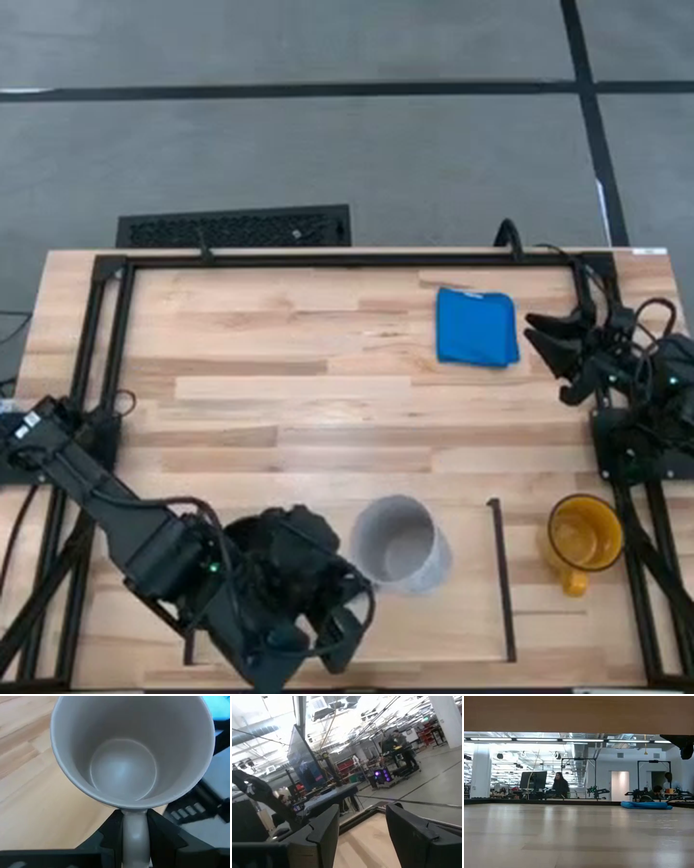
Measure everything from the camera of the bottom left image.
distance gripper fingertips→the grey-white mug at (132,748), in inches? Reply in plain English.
Distance from the fingertips to the grey-white mug at (132,748): 2.6 inches.
